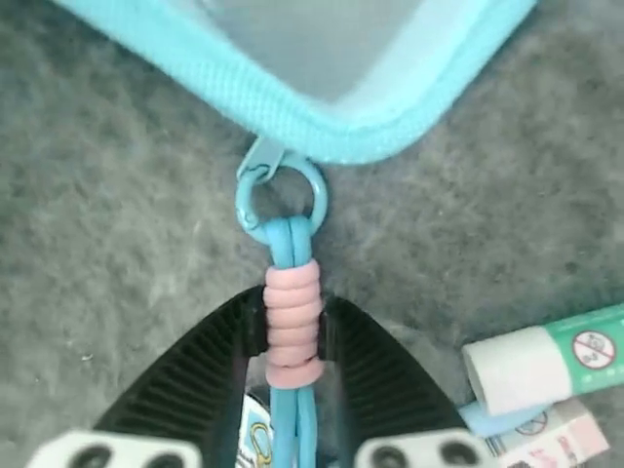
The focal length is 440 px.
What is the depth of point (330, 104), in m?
0.104
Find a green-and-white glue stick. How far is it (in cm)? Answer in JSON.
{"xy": [547, 360], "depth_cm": 11.7}
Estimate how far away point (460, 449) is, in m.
0.075
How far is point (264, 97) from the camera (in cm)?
8.8
